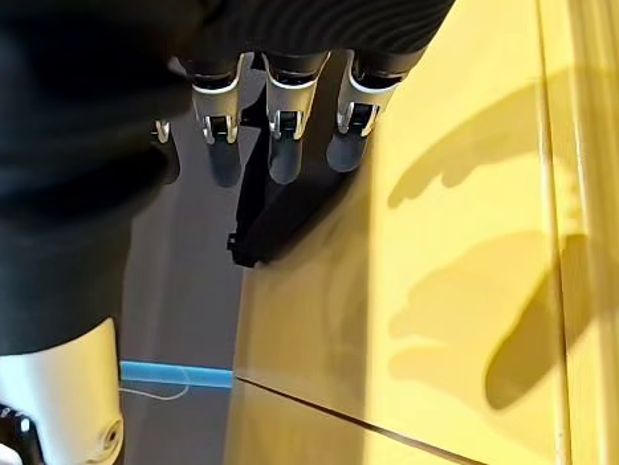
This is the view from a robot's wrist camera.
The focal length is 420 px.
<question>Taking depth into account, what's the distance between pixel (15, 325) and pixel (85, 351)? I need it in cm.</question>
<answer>About 1.3 cm, straight-line.</answer>
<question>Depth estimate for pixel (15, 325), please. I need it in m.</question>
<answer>Estimated at 0.058 m.</answer>
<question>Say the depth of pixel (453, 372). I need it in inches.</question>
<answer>Estimated at 6.7 in.</answer>
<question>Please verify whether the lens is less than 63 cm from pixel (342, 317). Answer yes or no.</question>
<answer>Yes.</answer>
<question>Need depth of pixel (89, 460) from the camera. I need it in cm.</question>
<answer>Maybe 7.8 cm.</answer>
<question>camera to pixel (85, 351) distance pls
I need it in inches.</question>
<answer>2.6 in.</answer>
